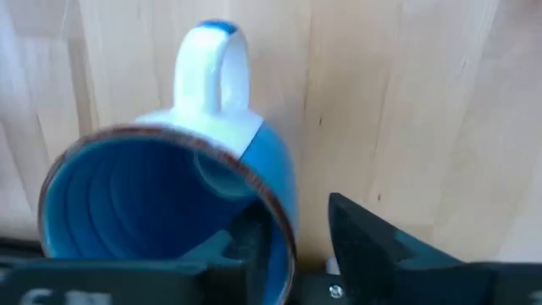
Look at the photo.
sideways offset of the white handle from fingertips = 1 inch to the left
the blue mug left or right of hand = left
